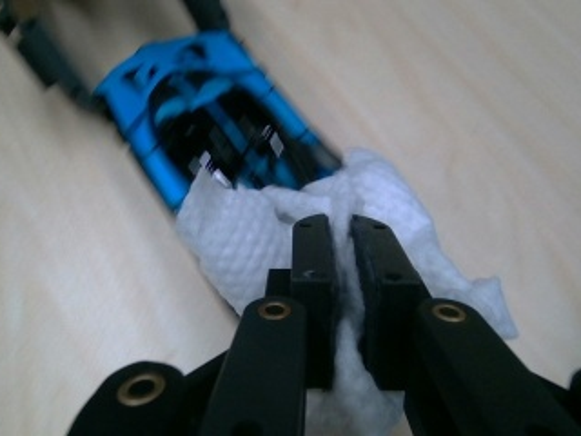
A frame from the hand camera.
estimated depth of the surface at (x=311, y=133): 153 millimeters
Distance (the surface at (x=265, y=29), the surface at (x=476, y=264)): 160 millimeters
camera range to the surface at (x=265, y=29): 214 millimeters
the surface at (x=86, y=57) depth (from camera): 201 millimeters
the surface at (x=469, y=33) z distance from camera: 219 millimeters
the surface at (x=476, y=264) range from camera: 156 millimeters
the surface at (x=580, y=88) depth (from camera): 202 millimeters
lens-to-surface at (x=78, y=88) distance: 161 millimeters
